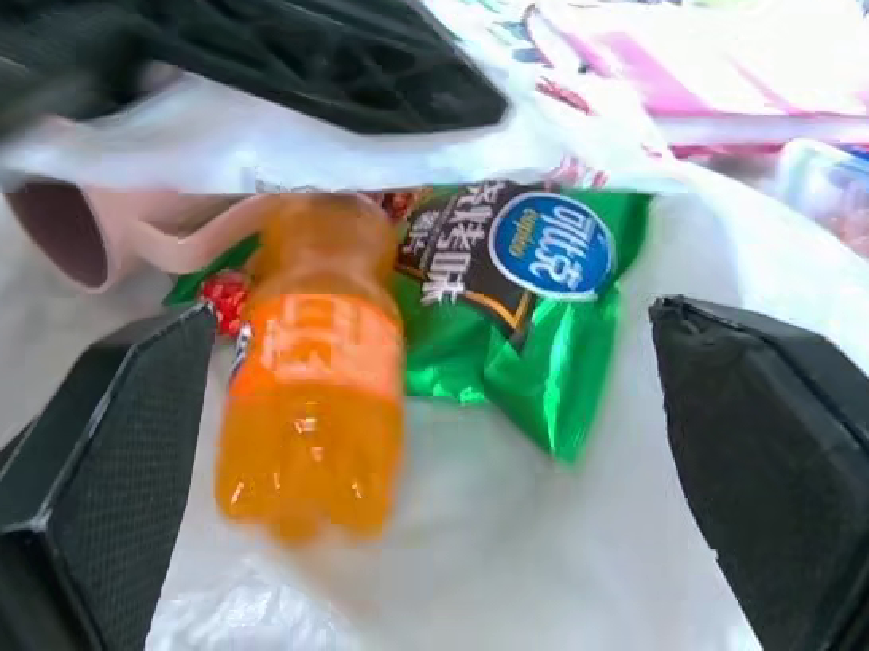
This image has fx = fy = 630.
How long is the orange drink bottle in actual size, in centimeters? 11.3 cm
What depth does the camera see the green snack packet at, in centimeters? 20.1 cm
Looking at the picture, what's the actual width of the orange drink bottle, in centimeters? 4.8 cm
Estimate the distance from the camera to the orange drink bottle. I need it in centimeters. 17.4 cm
